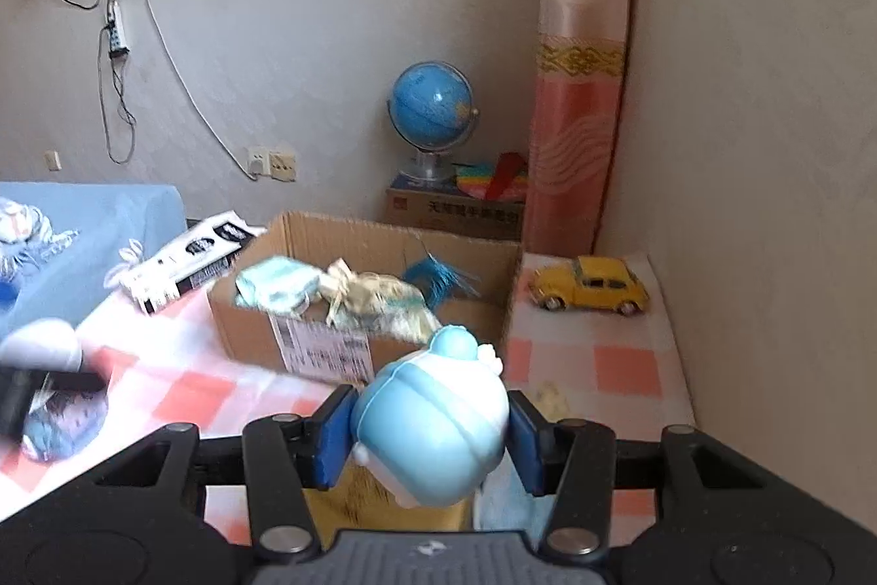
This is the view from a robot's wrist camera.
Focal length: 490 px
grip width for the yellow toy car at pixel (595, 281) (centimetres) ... 5
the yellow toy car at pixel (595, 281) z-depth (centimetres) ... 44
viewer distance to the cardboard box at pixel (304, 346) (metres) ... 0.34
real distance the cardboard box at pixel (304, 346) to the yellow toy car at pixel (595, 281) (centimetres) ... 27
